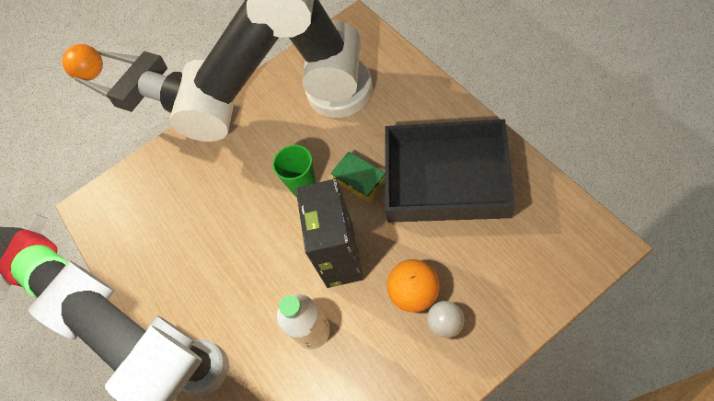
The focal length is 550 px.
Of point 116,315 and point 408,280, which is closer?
point 116,315

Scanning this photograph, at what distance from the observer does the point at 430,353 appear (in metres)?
0.86

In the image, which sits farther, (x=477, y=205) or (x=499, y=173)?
(x=499, y=173)

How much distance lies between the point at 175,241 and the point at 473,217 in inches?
21.40

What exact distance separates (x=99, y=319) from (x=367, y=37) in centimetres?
80.8

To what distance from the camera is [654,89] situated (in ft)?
6.58

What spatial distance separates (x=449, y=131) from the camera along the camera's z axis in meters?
1.01

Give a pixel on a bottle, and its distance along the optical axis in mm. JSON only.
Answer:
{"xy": [303, 321], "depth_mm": 788}

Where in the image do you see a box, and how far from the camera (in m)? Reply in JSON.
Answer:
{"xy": [328, 233], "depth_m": 0.791}

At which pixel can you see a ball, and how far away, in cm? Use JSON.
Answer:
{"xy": [445, 319], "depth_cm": 82.9}

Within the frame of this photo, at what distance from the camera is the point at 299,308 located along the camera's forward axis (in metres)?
0.77

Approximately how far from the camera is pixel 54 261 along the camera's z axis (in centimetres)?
69.6

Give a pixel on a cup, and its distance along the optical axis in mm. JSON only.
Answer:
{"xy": [293, 166], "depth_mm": 1005}

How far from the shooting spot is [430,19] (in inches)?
90.58

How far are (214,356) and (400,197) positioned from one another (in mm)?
414

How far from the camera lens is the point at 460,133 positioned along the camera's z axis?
1011 mm

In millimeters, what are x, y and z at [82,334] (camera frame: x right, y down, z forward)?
(-299, 146, 596)

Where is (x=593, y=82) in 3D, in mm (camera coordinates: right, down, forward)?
(882, -442, 2056)

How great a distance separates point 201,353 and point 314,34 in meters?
0.55

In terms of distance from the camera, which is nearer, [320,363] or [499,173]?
[320,363]

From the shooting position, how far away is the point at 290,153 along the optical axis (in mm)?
972
